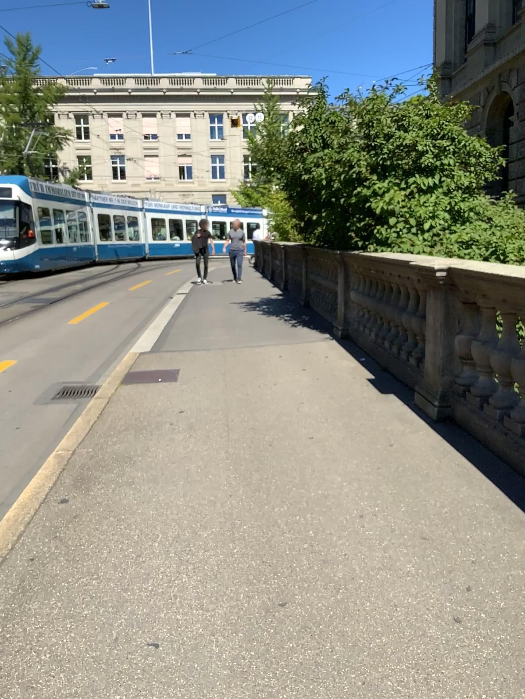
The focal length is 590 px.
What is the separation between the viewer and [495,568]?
7.54 ft

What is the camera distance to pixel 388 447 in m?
3.53

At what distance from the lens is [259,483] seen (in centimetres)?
317

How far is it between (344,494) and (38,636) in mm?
1542

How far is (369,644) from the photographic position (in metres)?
1.91

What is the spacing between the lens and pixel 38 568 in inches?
96.0

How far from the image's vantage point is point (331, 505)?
9.41 feet

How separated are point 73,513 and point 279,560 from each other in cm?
109

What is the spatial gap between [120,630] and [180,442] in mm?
1814

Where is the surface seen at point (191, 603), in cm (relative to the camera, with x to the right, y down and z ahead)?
(-27, 95, 217)

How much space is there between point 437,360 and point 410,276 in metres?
0.79

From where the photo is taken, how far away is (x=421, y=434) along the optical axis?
3.74m

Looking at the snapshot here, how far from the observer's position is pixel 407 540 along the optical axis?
252 centimetres

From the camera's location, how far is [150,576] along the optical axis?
7.70 feet

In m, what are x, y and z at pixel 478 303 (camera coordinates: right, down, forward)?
(1.30, -0.27, 3.55)

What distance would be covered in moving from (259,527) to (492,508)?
1.10 meters

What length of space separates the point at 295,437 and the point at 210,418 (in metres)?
0.75

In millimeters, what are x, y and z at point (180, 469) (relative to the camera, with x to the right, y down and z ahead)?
(-481, 708, 3389)
